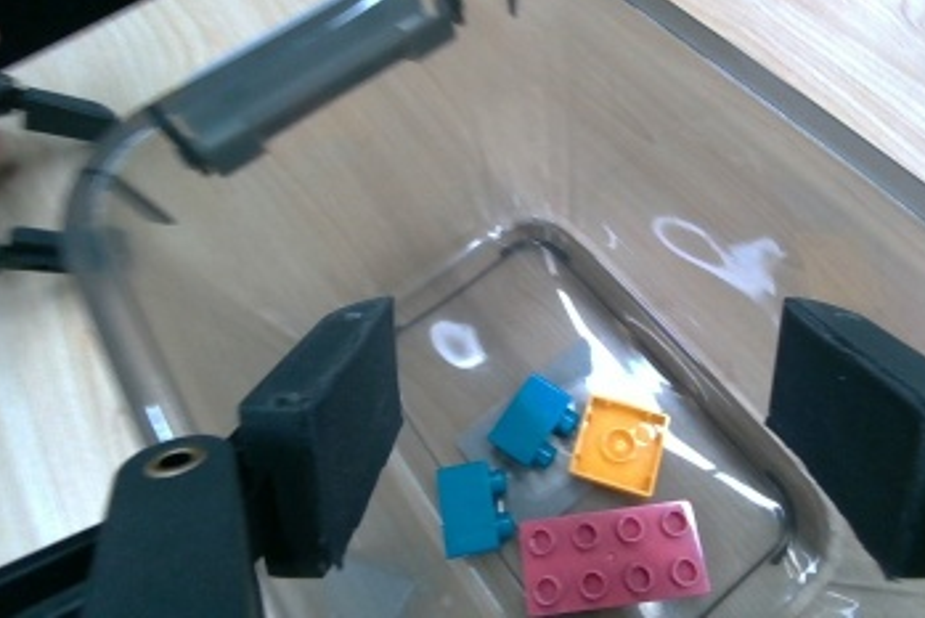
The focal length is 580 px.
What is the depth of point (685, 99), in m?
0.168
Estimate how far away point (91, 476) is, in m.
0.247
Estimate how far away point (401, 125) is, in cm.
21.1
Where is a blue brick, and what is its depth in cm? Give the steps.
Pixel: (539, 415)
Edges: (515, 456), (559, 390)
Span in pixels = sqrt((559 - 515)**2 + (456 - 390)**2) = 79 px
Physical span ~ 3.0 cm
Depth = focal length * physical span / span in pixels = 580 * 3.0 / 79 = 22.0 cm
